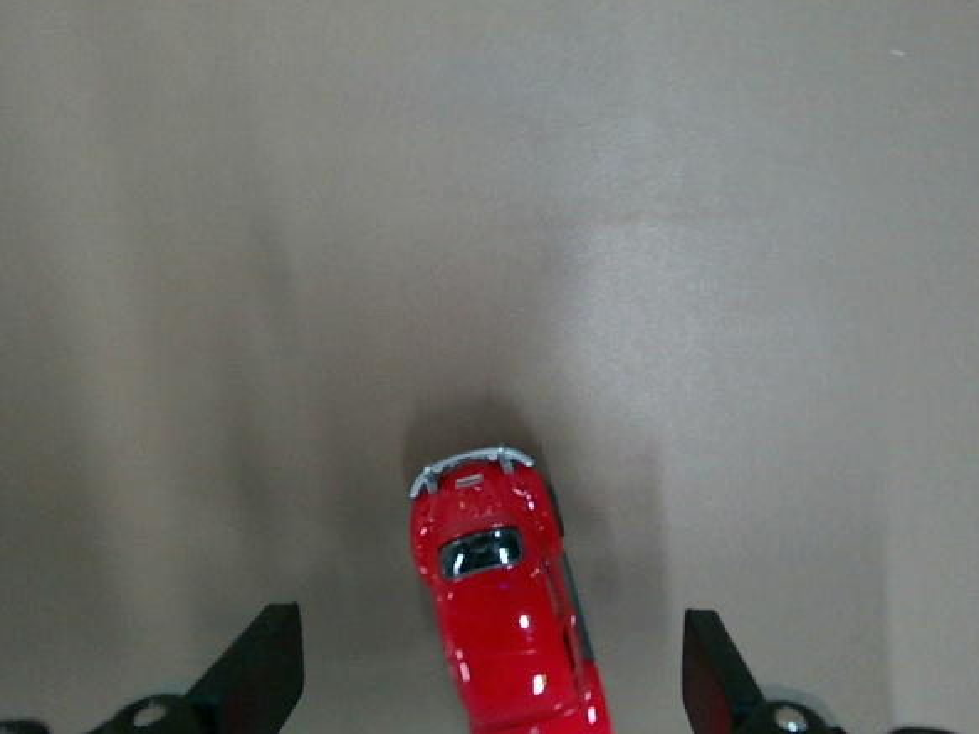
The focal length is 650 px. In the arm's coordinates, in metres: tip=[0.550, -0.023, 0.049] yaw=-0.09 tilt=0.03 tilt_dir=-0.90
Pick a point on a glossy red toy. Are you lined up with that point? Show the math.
Glossy red toy: at (487, 529)
Spot straight below the gripper: (500, 605)
Error right in the image ≈ -0.003 m
Error up in the image ≈ 0.020 m
Image right, in the arm's axes = (cos(yaw), sin(yaw)) = (cos(-0.09), sin(-0.09)) = (0.996, -0.090)
Image up, in the arm's axes = (-sin(yaw), cos(yaw)) = (0.090, 0.996)
Move = error right · image right + error up · image up = -0.003 · (0.996, -0.090) + 0.020 · (0.090, 0.996) = (-0.001, 0.020) m
New position = tip + move = (0.550, -0.023) + (-0.001, 0.020) = (0.549, -0.003) m
Length of the move = √((-0.001)² + 0.020²) = 0.02002 m
Lined up (within 0.02 m)? 0.02002 ≥ 0.02, so no
